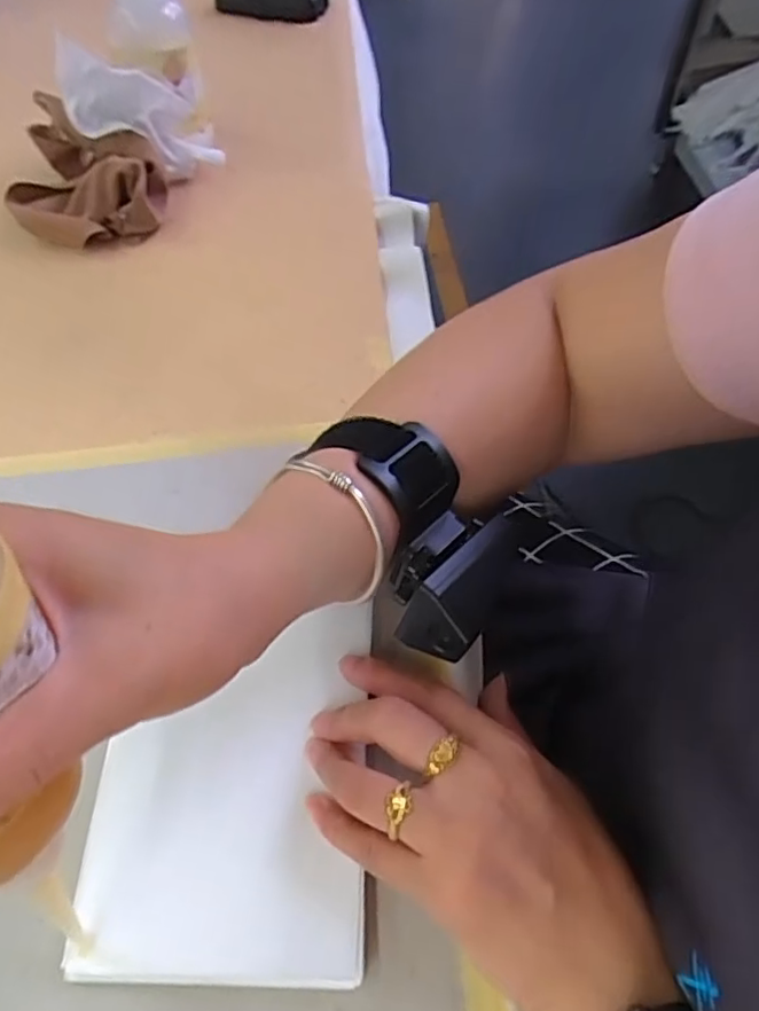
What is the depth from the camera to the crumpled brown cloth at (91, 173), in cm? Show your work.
Opposite edges: (10, 184), (161, 226)
True size parallel to the image plane: about 10.9 cm
Size in the image = sqrt((161 - 10)^2 + (226 - 184)^2) = 157 px
Focal length: about 690 px
Depth = focal length * true size / size in the image = 690 * 10.9 / 157 = 47.9 cm
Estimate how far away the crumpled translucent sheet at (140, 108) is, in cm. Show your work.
Opposite edges: (55, 75), (224, 155)
True size parallel to the image plane: about 13.2 cm
Size in the image = sqrt((224 - 55)^2 + (155 - 75)^2) = 187 px
Depth = focal length * true size / size in the image = 690 * 13.2 / 187 = 48.7 cm
